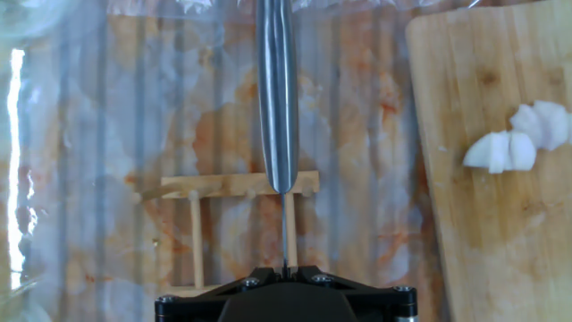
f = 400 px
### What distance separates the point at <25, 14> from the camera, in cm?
41.4 centimetres from the camera.

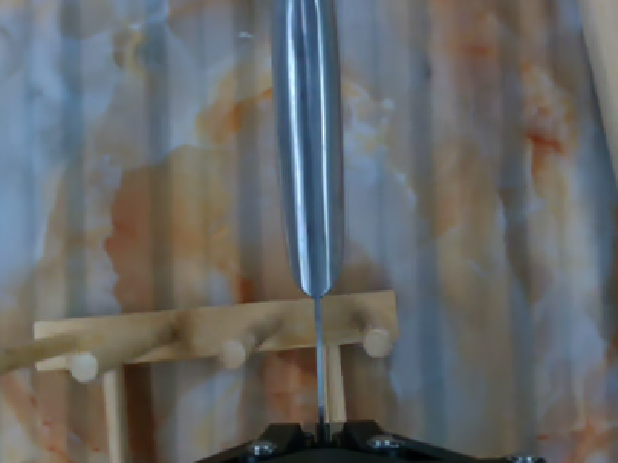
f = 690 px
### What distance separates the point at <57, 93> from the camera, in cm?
32.3 centimetres from the camera.

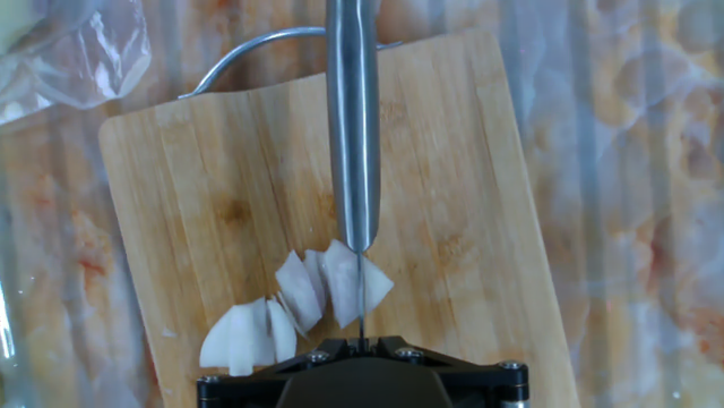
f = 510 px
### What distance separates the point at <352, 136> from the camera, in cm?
16.2 centimetres from the camera.

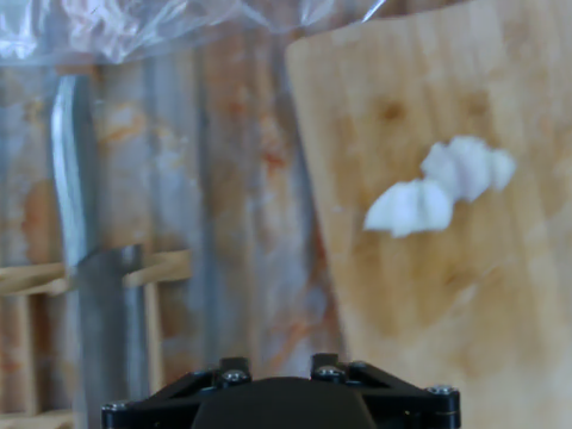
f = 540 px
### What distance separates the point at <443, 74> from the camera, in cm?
40.3 centimetres from the camera.

